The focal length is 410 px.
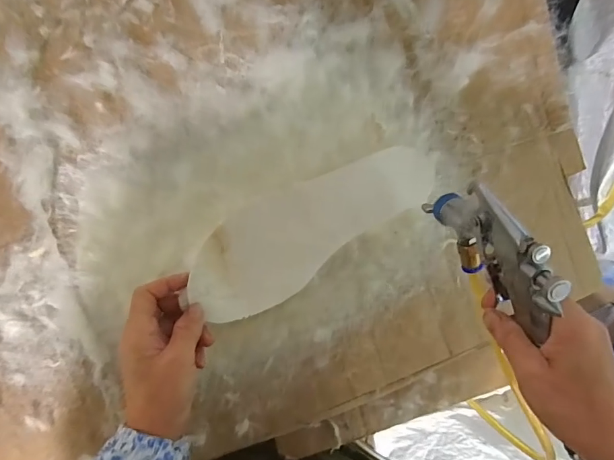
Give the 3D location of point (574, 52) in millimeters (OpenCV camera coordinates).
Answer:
(354, -235, 537)

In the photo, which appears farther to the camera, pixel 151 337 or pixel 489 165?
pixel 489 165

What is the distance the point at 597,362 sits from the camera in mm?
247

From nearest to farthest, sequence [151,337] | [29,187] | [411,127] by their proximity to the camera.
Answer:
[151,337], [29,187], [411,127]

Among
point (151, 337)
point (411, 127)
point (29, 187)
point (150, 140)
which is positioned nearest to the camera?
point (151, 337)

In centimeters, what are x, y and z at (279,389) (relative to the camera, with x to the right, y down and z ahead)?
(-2.7, 15.5, 39.5)

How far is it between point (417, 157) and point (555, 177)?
0.579 feet

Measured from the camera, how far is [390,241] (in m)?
0.426

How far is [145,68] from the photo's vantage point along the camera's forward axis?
14.99 inches

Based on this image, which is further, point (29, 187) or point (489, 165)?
point (489, 165)

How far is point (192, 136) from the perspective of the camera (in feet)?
1.311

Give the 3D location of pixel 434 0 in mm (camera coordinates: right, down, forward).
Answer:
(140, -252, 446)

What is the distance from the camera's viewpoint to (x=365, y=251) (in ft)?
1.371

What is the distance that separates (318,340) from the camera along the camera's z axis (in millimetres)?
405

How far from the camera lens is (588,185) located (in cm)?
57.3

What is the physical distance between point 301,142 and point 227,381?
246 millimetres

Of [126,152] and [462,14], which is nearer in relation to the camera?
[126,152]

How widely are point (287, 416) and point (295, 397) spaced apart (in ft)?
0.065

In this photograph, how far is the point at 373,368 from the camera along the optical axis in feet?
1.350

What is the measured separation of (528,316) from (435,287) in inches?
6.06

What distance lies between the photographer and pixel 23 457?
37.9 cm

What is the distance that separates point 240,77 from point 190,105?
58mm

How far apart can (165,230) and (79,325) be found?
0.389 feet
